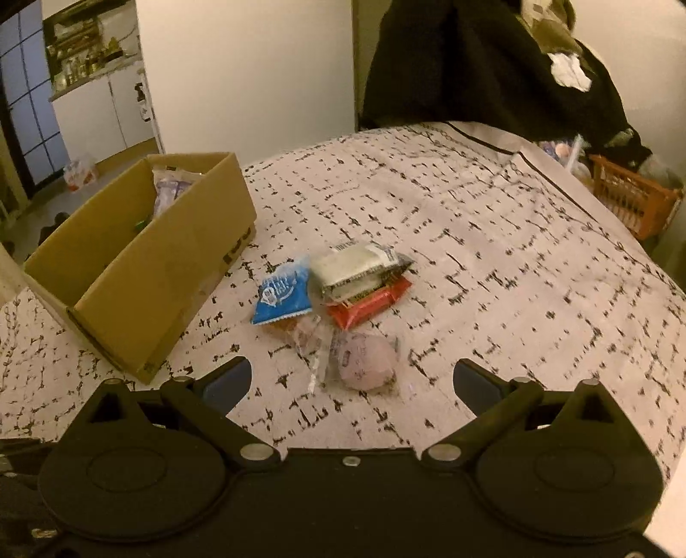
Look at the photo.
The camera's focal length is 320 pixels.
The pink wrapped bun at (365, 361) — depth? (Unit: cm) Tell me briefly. It's roughly 19.2cm from the lens.
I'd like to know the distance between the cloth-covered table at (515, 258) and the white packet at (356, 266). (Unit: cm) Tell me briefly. The distance is about 15.0cm.
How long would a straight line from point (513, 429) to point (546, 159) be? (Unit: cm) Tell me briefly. Close to 43.6cm.
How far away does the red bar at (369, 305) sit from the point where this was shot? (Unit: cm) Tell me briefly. Close to 24.0cm.
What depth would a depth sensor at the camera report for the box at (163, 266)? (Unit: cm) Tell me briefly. Around 20.7cm.
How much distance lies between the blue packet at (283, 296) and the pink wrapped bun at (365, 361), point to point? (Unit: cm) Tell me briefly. That's roughly 7.4cm.
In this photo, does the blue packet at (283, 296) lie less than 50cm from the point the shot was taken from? yes
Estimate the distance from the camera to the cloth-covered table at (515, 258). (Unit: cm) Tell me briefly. About 26.8cm.
